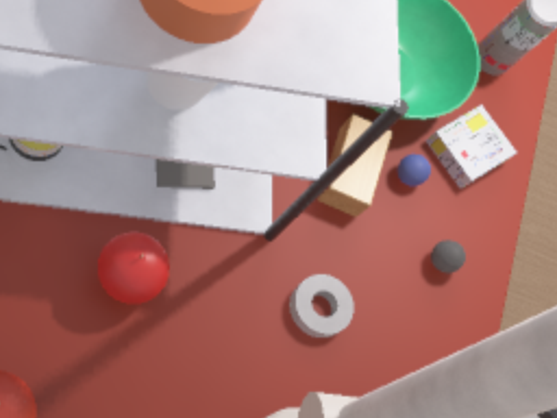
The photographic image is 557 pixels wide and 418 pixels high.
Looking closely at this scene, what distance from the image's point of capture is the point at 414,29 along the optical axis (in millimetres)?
1351

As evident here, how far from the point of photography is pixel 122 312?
3.619 ft

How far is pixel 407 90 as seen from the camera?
133.2 centimetres

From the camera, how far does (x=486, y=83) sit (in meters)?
1.382

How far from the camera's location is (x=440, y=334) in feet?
4.026

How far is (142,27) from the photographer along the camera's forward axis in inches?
32.82

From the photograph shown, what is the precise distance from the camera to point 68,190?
112.4 centimetres

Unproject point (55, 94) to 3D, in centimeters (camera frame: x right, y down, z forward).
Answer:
(-22.1, -11.4, 97.3)

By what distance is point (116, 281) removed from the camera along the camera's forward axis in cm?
105.2

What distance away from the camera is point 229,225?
1177mm
